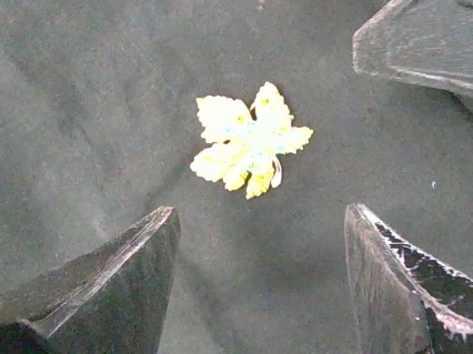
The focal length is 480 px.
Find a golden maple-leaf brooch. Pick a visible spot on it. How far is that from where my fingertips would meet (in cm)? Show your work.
Where the fingertips would meet: at (261, 215), depth ≈ 14.8 cm
Golden maple-leaf brooch: at (249, 140), depth ≈ 17.3 cm
Forward = object depth - fingertip depth = 17.3 - 14.8 = 2.5 cm
Right of the fingertips ≈ -0.6 cm
Down from the fingertips ≈ -2.3 cm
Total distance = sqrt(forward^2 + right^2 + down^2) = sqrt(2.5^2 + (-0.6)^2 + (-2.3)^2) = 3.4 cm
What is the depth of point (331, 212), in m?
0.173
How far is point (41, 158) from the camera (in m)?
0.175
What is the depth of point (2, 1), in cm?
17.0
